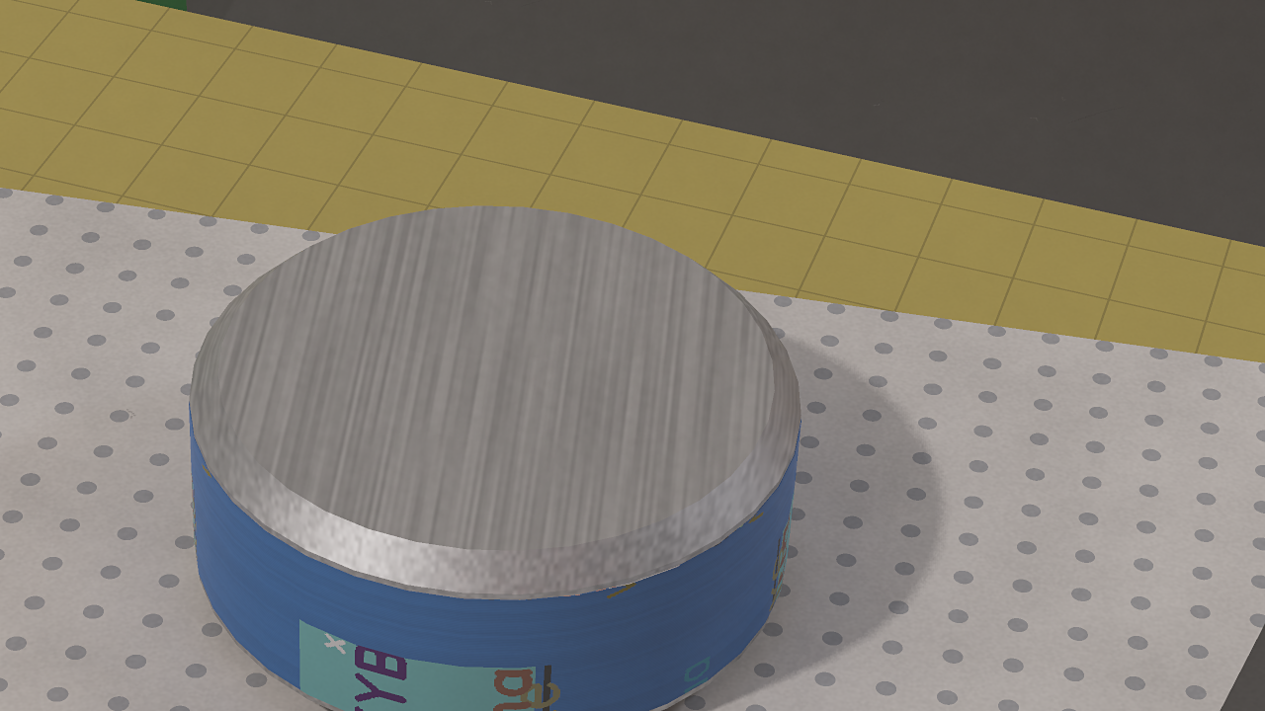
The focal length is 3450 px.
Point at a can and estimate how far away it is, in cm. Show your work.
Position in the image: (492, 467)
Endpoints: (191, 458), (797, 458)
Apparent size = 797 - 191 = 606 px
Actual size: about 8.3 cm
Distance from the camera = focal length * actual size / apparent size = 3450 * 8.3 / 606 = 47.3 cm
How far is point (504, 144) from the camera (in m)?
0.58
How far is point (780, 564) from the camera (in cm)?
48.4
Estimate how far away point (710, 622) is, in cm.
46.6
